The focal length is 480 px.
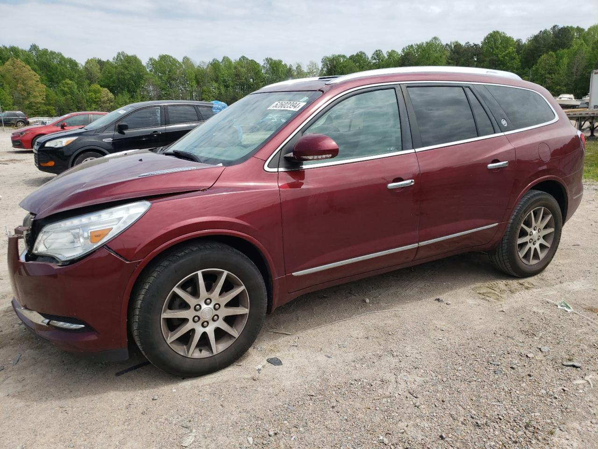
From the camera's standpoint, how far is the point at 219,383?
294 cm

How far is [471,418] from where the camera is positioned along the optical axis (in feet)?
8.45

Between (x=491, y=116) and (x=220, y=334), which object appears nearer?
(x=220, y=334)

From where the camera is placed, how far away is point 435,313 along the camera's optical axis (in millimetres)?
3850

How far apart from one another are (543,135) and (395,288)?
76.4 inches

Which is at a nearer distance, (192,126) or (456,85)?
(456,85)

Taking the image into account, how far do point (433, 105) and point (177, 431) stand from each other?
3.00 m

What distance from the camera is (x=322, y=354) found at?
10.7ft

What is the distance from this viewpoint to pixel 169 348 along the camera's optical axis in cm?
286

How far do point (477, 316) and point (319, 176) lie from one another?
1733mm

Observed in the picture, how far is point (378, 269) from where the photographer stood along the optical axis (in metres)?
3.72

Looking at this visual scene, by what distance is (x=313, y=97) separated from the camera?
11.4ft

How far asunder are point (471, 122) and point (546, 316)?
5.51ft

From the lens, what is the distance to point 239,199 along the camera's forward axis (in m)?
3.00

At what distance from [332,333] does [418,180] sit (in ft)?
4.33

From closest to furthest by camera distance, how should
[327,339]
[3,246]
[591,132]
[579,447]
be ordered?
[579,447] < [327,339] < [3,246] < [591,132]

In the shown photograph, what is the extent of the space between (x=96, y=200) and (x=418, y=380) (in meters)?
2.20

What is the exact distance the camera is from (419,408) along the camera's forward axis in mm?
2670

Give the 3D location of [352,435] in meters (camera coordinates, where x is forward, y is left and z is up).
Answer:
(2.46, -0.28, -1.08)

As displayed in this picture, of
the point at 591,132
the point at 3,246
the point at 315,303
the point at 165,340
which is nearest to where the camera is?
the point at 165,340

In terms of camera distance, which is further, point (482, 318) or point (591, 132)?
point (591, 132)

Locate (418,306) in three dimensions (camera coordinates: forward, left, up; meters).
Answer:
(3.98, -1.00, -0.68)

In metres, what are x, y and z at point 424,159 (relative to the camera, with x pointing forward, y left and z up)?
(3.68, -0.97, 0.50)
